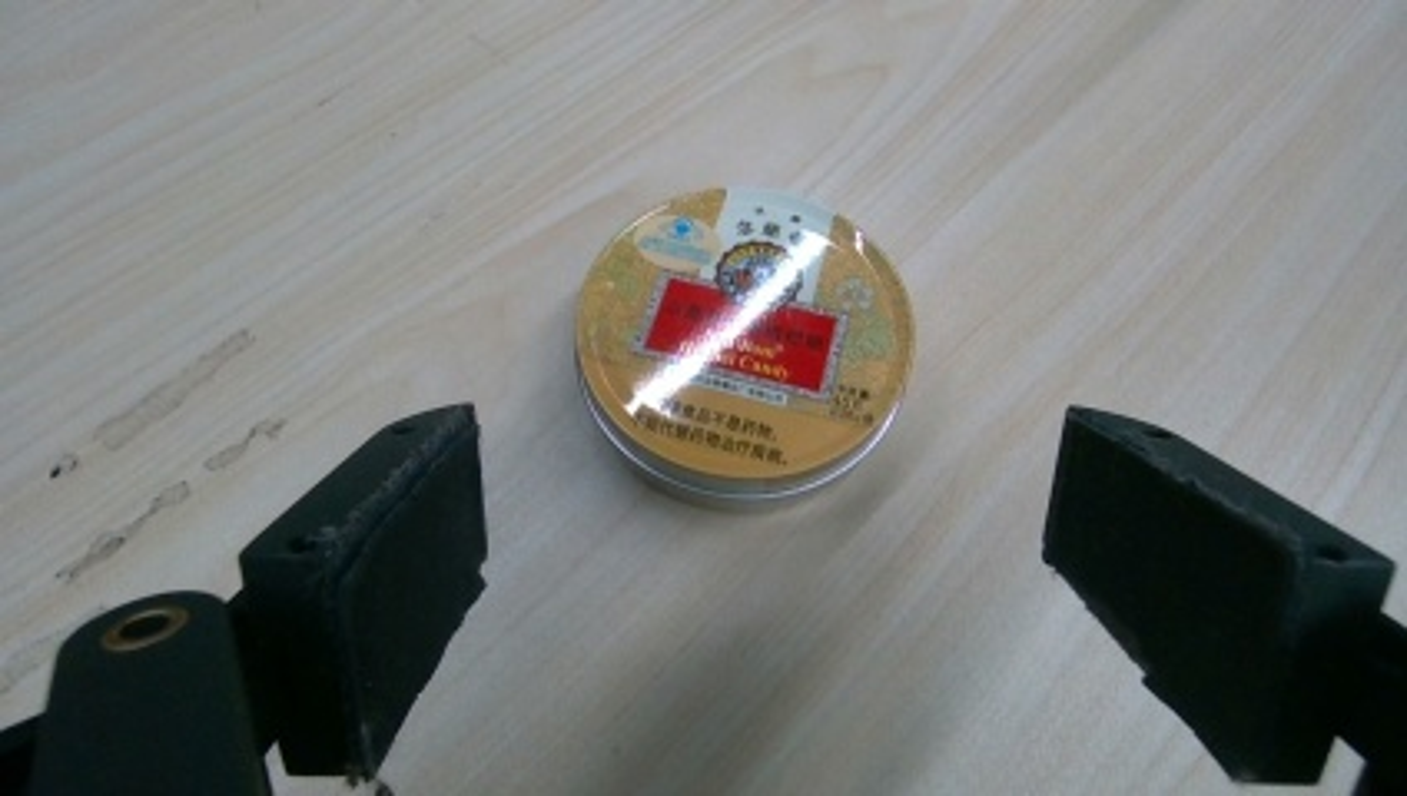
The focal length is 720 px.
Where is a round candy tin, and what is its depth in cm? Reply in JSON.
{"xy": [744, 316], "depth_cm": 14.9}
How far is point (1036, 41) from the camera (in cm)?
22.0
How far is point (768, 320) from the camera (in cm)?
14.8
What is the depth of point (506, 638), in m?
0.144
